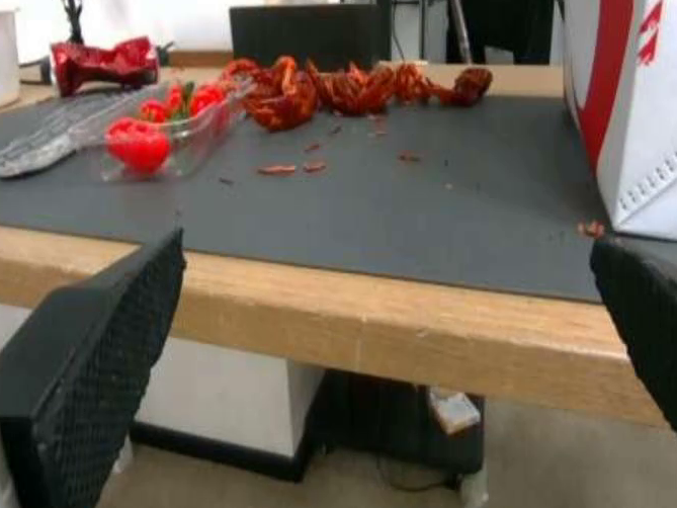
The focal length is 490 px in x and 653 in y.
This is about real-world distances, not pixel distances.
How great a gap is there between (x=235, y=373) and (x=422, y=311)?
1.02 m

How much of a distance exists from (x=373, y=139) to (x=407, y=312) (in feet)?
0.82

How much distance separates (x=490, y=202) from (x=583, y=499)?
1046 millimetres

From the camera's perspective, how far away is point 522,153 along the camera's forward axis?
407mm

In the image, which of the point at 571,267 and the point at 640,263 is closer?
the point at 640,263

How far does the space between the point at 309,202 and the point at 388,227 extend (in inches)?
2.43

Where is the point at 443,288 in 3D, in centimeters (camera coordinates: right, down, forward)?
(5.2, 1.3, 24.2)

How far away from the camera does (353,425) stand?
4.140 ft

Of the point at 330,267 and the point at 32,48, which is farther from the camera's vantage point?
the point at 32,48

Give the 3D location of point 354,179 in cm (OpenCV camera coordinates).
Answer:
(1.2, -4.2, 36.5)

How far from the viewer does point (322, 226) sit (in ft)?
0.99

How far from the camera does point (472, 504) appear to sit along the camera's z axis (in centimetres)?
113.9

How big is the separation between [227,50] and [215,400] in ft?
2.14

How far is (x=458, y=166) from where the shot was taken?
1.256 ft

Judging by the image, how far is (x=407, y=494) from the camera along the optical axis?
1.18m

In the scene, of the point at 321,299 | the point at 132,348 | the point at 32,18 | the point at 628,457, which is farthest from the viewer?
the point at 628,457

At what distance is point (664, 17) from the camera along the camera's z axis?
237 mm

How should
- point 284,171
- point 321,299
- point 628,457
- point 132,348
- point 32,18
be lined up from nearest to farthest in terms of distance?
1. point 132,348
2. point 321,299
3. point 284,171
4. point 32,18
5. point 628,457

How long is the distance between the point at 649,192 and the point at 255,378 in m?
1.01

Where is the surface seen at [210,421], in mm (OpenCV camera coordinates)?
(-321, 316, 1253)

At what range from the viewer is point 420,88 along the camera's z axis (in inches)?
22.43

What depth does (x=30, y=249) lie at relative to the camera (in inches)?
11.47
